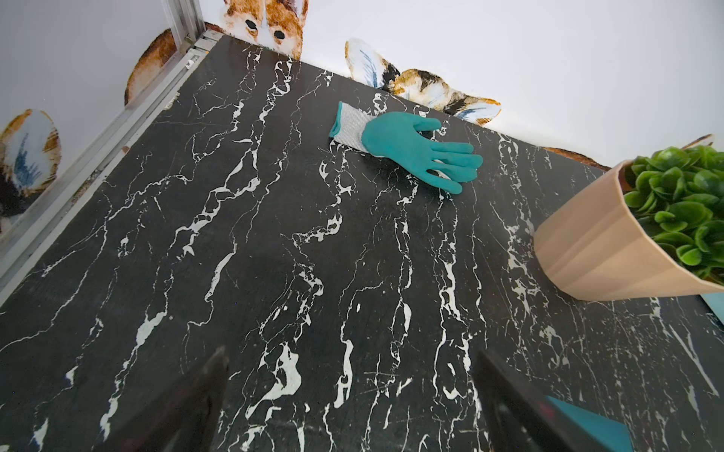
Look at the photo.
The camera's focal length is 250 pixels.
Move the end effector until it points at the glove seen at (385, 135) — how far in each direction, sideways and vertical? No need to be exact. Use a full sentence.
Answer:
To center the glove on the tool axis, the gripper moves 45 millimeters to the right and 29 millimeters up.
Tell me how much farther the gripper must advance to line up with the glove. No need to be exact. Use a full sentence.
Answer:
The forward offset of the glove from the gripper's fingertips along the gripper's pointing direction is 304 millimeters.
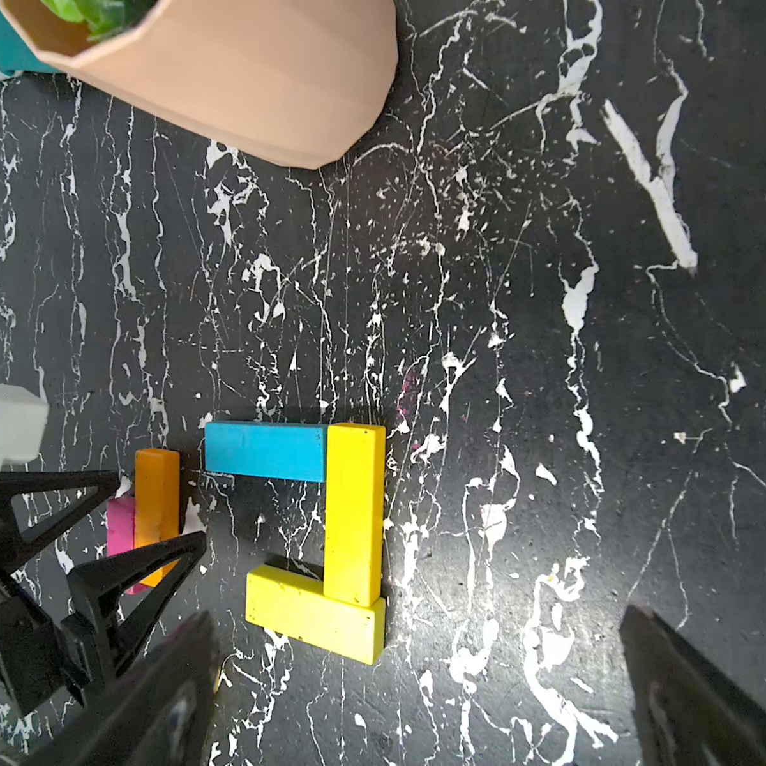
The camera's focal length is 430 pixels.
Tell me how much farther the gripper must advance to line up with the yellow block seen at (291, 608). No need to be exact. Use a full sentence.
Answer:
The forward offset of the yellow block seen at (291, 608) from the gripper's fingertips along the gripper's pointing direction is 108 millimeters.
